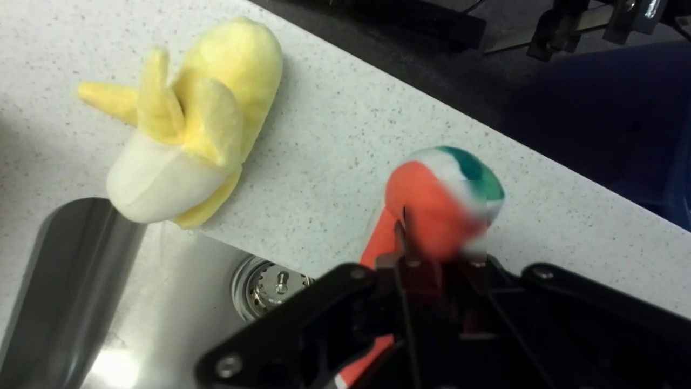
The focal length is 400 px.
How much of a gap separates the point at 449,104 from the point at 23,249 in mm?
1038

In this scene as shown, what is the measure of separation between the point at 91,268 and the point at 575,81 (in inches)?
35.72

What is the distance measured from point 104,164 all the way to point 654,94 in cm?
73.1

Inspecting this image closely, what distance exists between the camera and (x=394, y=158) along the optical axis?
0.876 ft

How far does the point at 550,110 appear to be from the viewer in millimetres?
888

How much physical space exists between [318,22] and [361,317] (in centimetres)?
105.0

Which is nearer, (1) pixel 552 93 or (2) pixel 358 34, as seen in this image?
(1) pixel 552 93

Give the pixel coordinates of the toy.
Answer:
[424,200]

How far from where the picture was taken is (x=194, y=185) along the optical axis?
215 millimetres

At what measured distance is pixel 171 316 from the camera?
1.475 ft

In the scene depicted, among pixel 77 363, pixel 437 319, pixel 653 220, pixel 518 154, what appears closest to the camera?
pixel 437 319

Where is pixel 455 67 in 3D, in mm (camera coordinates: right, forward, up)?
(299, 1094, 355)

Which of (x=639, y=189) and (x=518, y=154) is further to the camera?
(x=639, y=189)

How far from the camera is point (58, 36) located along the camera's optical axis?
0.235 meters

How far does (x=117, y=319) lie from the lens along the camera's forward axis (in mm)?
441

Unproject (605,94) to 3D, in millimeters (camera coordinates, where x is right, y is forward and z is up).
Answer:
(469, 718, 184)

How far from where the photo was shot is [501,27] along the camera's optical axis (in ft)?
3.458

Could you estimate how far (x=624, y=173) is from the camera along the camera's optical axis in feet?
2.028
